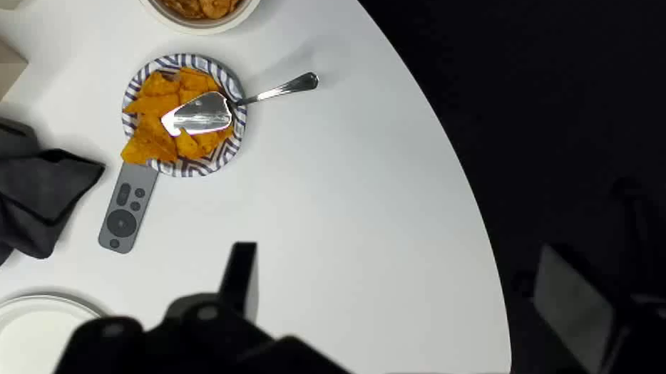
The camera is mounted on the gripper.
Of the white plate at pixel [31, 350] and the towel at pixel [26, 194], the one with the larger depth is the white plate.
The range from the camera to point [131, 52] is 0.639 m.
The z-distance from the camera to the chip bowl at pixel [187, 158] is 0.656 m.
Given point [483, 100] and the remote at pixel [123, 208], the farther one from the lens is point [483, 100].
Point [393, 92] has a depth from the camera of 0.686 m.
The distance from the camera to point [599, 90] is 1.586 m.
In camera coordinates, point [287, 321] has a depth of 0.760 m.
